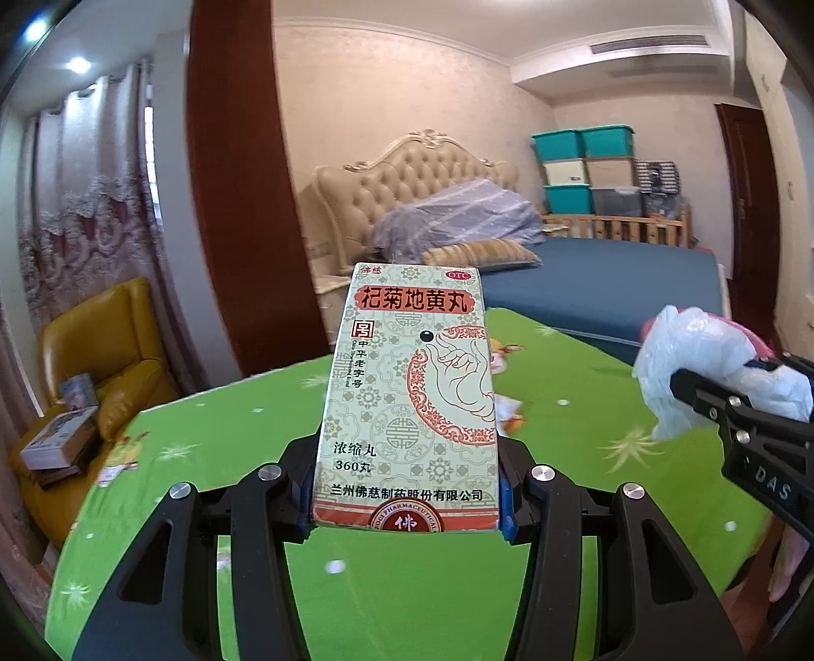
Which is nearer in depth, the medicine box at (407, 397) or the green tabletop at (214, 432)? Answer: the medicine box
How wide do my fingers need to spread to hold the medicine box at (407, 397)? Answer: around 2.0 inches
